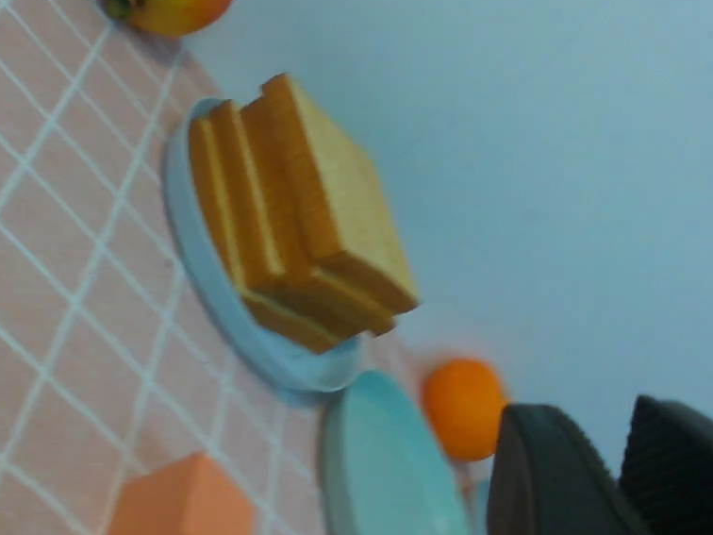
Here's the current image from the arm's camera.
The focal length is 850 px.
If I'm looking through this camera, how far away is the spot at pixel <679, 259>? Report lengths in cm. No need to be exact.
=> about 64 cm
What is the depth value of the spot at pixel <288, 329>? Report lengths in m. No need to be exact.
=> about 0.47 m
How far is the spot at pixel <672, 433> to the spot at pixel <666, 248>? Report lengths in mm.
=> about 554 mm
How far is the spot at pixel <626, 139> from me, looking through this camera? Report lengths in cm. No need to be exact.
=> about 59 cm
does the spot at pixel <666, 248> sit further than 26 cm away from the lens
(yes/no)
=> yes
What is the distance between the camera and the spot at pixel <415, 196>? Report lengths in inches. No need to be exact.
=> about 24 in
